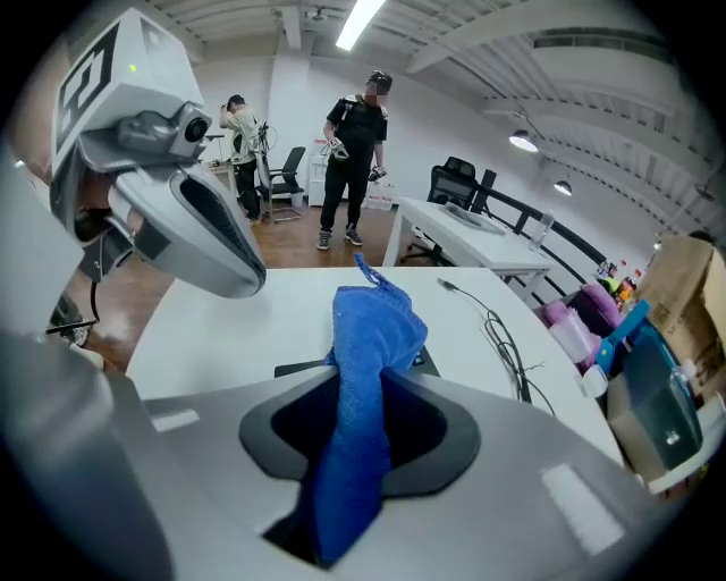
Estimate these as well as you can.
Am I right that the surface at <317, 285> is closer to the camera than the surface at <334, 432>, or not? Nope
How distant is the blue cloth @ <376, 322> from the surface at <353, 232>? In m, please. 1.891 m
How much extra depth does the surface at <420, 238> have over the surface at <428, 230>? In m, please. 1.420 m
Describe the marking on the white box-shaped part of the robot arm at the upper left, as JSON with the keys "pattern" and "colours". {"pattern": "square, blocky marker", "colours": ["black", "white"]}
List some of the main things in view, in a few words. cloth, cable, tables, office chairs, people, cardboard box
Which sits closer to the camera, the surface at <353, 232> or the blue cloth @ <376, 322>, in this frame? The blue cloth @ <376, 322>
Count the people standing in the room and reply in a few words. two people
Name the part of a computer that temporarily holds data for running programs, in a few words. RAM (random-access memory)
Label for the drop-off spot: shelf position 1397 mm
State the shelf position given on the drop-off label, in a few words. 1397 mm
